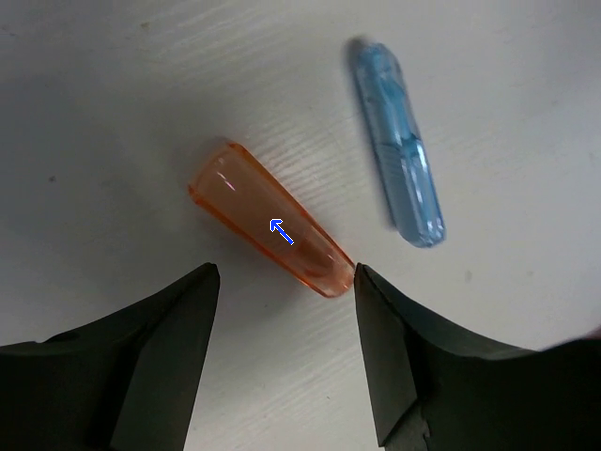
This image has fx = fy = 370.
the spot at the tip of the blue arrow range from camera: 14 centimetres
